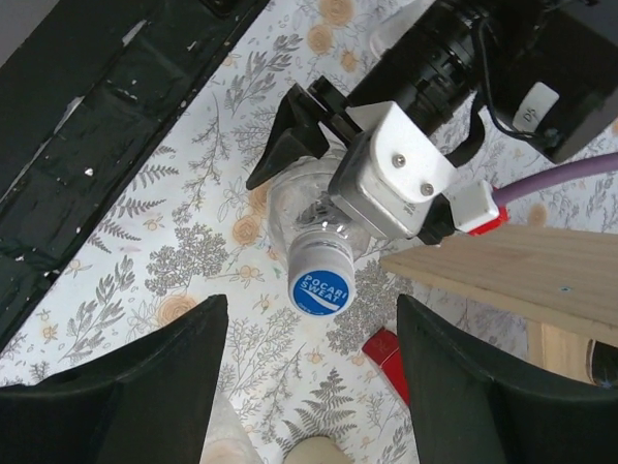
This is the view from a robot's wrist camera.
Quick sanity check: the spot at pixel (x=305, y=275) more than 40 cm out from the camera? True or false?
false

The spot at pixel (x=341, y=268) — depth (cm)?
17.5

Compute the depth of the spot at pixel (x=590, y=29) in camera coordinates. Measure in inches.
6.9

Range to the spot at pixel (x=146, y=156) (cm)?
37.8

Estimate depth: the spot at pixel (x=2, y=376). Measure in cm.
34.8

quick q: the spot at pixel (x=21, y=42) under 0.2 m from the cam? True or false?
false

